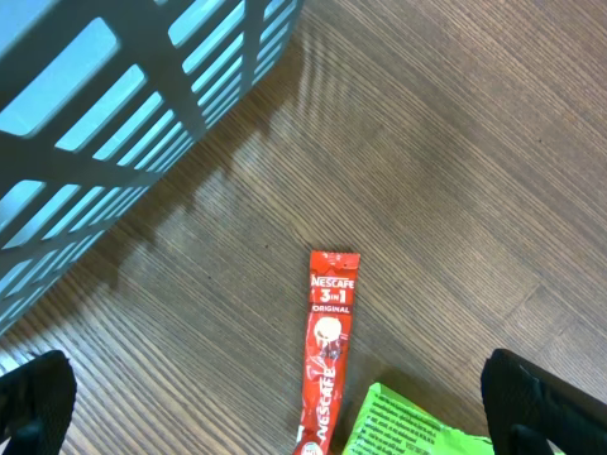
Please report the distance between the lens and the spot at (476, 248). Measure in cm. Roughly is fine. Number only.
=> 30
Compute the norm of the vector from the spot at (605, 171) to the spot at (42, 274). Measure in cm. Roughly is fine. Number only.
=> 38
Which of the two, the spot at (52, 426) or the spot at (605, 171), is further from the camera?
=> spot at (605, 171)
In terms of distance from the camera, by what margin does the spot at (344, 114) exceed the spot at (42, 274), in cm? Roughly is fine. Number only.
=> 8
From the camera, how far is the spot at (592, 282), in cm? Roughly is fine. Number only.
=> 31
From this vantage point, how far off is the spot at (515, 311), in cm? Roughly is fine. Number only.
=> 31
